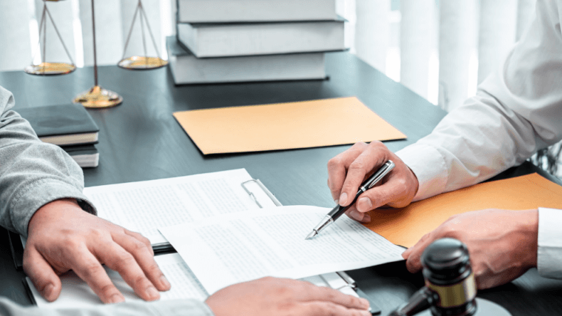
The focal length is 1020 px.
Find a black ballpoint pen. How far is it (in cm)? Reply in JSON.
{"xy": [359, 191], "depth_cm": 109.4}
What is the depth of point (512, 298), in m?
0.952
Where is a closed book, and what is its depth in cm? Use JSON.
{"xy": [262, 37], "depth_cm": 155.0}
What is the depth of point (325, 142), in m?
1.336
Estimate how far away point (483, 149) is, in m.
1.231
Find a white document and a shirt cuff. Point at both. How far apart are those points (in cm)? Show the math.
White document: pixel (276, 245), depth ≈ 101.1 cm
Shirt cuff: pixel (43, 198), depth ≈ 101.3 cm
Gap in the image plane ≈ 23.6 cm
Depth gap = 101.3 - 101.1 = 0.2 cm
Straight-line distance = sqrt(gap in the image plane^2 + depth gap^2) = sqrt(23.6^2 + 0.2^2) = 23.6 cm
